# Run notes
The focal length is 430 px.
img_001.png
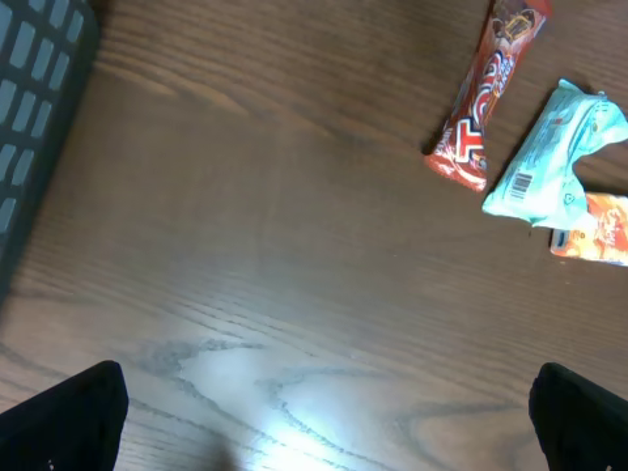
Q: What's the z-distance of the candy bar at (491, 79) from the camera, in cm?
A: Maybe 33.3 cm.
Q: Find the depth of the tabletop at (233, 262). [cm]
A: Maybe 35.9 cm.
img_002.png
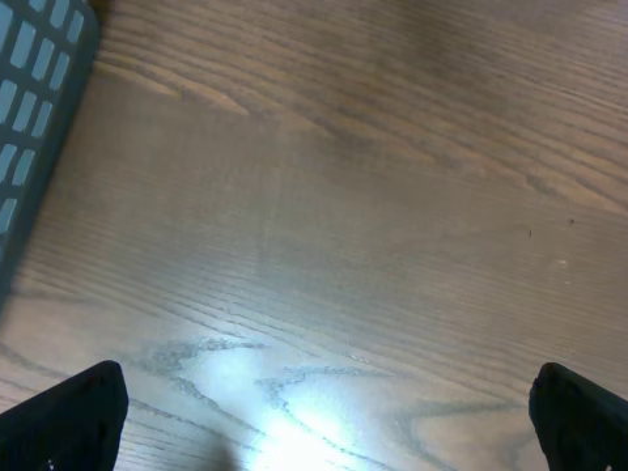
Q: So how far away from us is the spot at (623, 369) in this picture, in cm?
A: Maybe 35.9 cm.
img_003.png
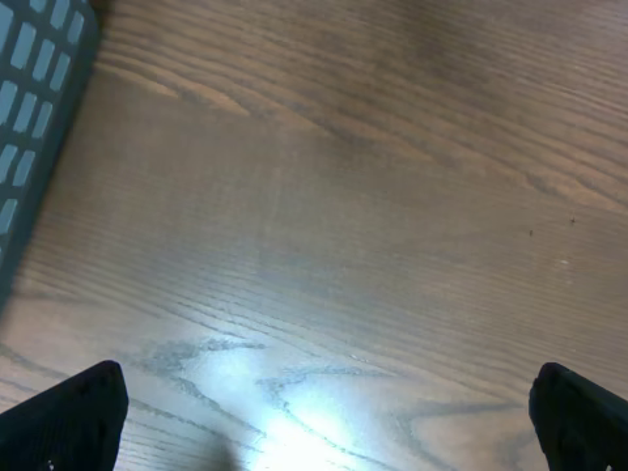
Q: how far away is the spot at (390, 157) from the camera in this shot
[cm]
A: About 36.0 cm from the camera.
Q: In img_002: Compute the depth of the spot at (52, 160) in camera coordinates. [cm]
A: Depth: 35.1 cm.
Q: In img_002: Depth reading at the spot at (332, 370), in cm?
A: Looks like 36.1 cm.
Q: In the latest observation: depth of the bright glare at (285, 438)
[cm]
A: It's roughly 36.1 cm from the lens.
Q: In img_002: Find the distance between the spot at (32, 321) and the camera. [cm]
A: Its depth is about 36.2 cm.
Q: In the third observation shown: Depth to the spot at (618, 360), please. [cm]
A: Depth: 35.9 cm.
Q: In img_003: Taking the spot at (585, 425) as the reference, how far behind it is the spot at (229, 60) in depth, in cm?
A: Something like 28.7 cm.
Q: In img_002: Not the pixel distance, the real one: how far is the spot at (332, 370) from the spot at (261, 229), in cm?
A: approx 13.5 cm
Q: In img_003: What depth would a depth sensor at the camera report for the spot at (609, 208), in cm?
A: 35.9 cm or so.
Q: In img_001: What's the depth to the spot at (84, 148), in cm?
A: Roughly 36.0 cm.
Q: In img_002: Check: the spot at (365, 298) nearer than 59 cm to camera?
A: Yes
